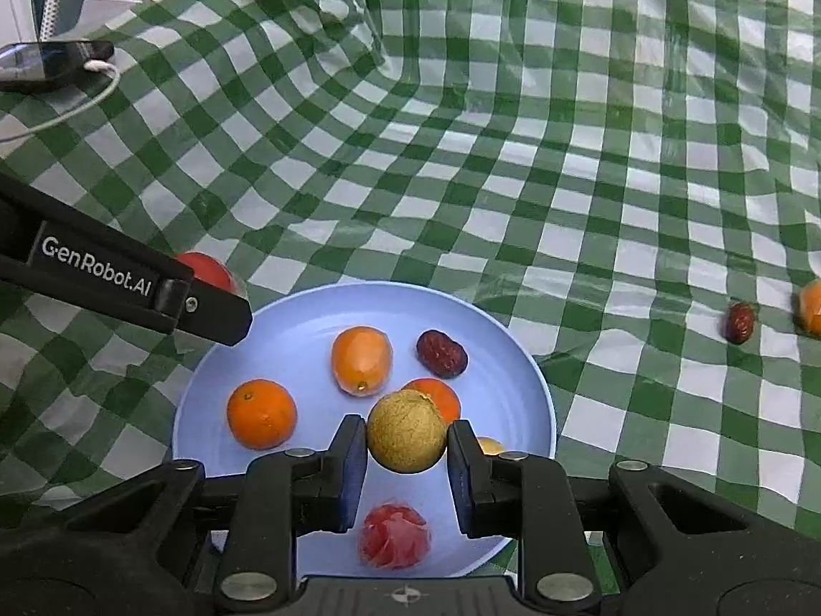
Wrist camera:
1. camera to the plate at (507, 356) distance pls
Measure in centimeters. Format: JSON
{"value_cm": 30.4}
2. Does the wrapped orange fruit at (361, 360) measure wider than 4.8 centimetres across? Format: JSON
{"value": false}
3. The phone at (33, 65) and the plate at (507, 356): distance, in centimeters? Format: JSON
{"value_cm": 41.6}
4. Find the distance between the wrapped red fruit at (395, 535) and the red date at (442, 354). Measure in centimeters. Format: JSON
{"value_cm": 11.7}
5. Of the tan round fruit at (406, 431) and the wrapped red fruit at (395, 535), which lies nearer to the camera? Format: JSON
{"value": "tan round fruit"}
